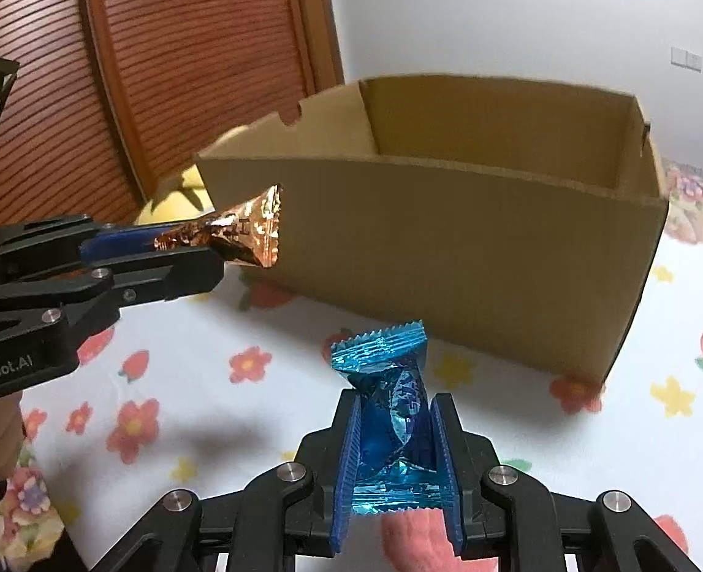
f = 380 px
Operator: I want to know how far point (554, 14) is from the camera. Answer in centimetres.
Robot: The distance from the camera to point (554, 14) is 127.3 cm.
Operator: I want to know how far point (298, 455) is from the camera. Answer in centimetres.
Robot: The distance from the camera to point (298, 455) is 9.0 cm.
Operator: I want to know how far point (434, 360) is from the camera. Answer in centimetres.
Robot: The distance from the camera to point (434, 360) is 22.8 cm.
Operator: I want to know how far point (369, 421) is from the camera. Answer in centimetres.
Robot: The distance from the camera to point (369, 421) is 11.5 cm.
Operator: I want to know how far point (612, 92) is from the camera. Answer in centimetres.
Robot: The distance from the camera to point (612, 92) is 24.7 cm.
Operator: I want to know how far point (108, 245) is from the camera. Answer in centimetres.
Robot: The distance from the camera to point (108, 245) is 14.6 cm.
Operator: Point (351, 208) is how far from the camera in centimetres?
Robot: The estimated depth of point (351, 208) from the camera is 20.9 cm.
